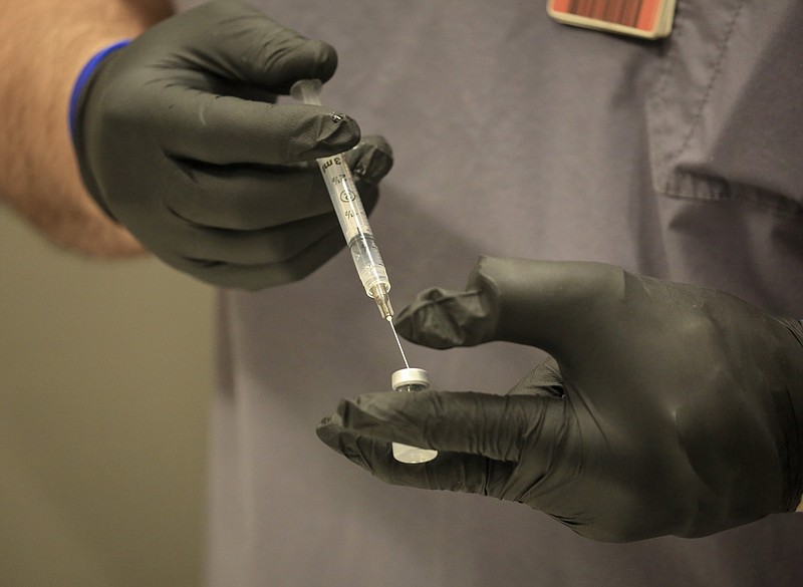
The syringe measures 1.0 cm across.
Of the small glass vial and the syringe, the one you would call bigger is the syringe.
From the lens, the syringe is about 42.5 cm away.
